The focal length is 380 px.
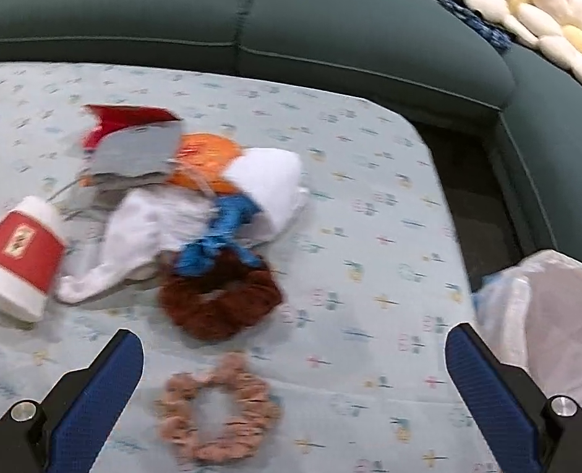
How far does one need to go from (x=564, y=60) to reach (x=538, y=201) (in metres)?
0.670

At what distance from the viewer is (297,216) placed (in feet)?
1.122

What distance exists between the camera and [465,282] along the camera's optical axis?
1.102 ft

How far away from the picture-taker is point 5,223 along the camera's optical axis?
0.769 ft

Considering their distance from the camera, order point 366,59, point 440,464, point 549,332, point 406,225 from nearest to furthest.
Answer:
1. point 440,464
2. point 406,225
3. point 549,332
4. point 366,59

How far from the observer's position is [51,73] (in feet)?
1.294

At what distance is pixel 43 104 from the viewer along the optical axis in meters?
0.362

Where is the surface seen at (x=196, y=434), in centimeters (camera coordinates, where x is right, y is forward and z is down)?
(-6.2, 22.1, 13.1)

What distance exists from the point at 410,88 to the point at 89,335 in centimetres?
83.6

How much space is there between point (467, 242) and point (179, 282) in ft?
3.040

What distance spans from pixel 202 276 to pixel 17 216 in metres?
0.157

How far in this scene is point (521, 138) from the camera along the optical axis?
76.0 centimetres

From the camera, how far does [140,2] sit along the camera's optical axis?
67.9 centimetres

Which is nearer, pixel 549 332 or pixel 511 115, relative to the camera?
pixel 549 332

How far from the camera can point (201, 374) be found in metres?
0.248

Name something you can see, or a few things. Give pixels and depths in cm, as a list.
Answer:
- red-and-white paper cup (15, 256): 22.3 cm
- pink scrunchie (219, 407): 23.7 cm
- bin (562, 318): 39.6 cm
- dark red scrunchie (219, 296): 25.6 cm
- green sofa (190, 8): 70.0 cm
- cloth-covered table (351, 201): 36.5 cm

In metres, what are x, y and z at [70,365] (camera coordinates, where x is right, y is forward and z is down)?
(-0.155, 0.226, 0.093)
